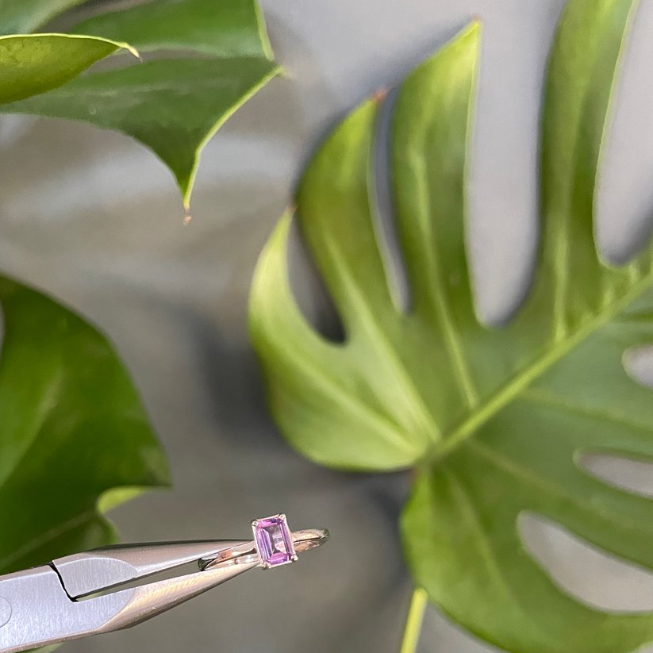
The ring at column 269, row 544 lies at roughly 143 mm from the camera.
Compared with the point at column 13, row 600, the point at column 24, row 5 is farther from the lens by 62 mm.
The estimated depth of the silver ring band at column 253, row 554 from the camera is 146 mm.
The distance of the ring at column 269, row 544 from the silver ring band at column 253, row 554 is about 4 mm.
In this image, the depth of the point at column 24, row 4 is roughly 212 mm.
The distance from the camera to the point at column 199, row 8 is 206 mm.
A straight line from the point at column 199, row 8 to the point at column 13, row 600 would be 135 mm long.
